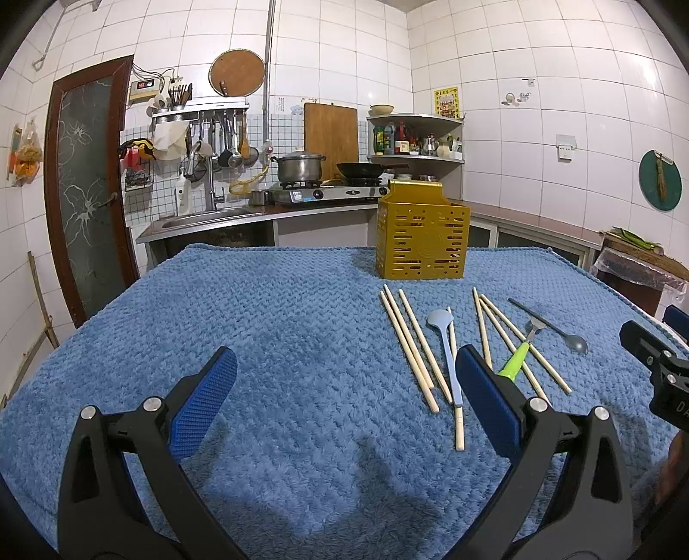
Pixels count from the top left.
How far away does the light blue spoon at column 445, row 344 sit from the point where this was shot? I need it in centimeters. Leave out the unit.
26.5
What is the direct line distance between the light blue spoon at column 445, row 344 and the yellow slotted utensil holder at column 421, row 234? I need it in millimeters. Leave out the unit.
205
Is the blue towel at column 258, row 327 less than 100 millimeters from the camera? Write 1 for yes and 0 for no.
0
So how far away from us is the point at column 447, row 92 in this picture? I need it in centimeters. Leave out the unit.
166.6
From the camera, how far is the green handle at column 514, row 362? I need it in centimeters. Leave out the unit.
21.4
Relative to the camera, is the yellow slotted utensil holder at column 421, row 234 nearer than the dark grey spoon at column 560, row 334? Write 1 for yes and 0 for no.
0
